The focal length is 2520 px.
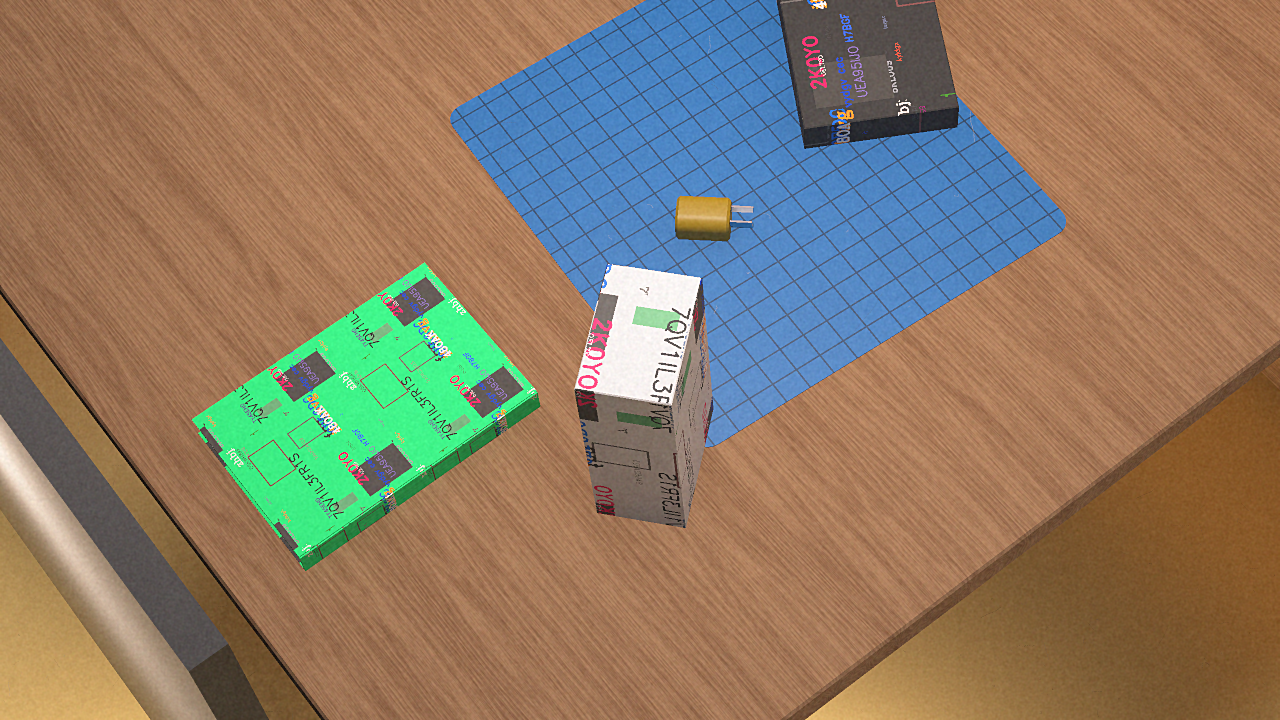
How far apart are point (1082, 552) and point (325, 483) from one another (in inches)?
36.73

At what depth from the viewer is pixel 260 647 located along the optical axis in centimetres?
241.4

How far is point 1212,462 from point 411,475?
3.303 feet

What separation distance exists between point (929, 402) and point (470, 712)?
0.39m

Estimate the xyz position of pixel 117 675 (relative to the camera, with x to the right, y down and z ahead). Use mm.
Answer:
(-500, 302, 2410)

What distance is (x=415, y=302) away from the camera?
1.80 meters

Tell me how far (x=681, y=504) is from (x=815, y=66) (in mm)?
377

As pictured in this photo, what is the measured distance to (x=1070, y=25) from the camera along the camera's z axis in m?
1.91

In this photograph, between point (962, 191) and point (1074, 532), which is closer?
point (962, 191)

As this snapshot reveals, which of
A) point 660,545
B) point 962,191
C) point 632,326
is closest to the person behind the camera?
point 632,326

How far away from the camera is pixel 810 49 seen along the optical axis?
1.88 meters

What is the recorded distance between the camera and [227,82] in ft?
6.35

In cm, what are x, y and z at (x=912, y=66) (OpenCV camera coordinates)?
(20.2, -21.8, 186.5)

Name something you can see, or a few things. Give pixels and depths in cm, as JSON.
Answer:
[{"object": "charger", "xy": [707, 218], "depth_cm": 181.3}, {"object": "box", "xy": [646, 394], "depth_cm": 157.1}]

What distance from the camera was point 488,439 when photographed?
1762 mm

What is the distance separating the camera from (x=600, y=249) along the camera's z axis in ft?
6.03

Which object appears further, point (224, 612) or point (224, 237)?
point (224, 612)

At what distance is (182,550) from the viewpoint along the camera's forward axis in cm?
247.0
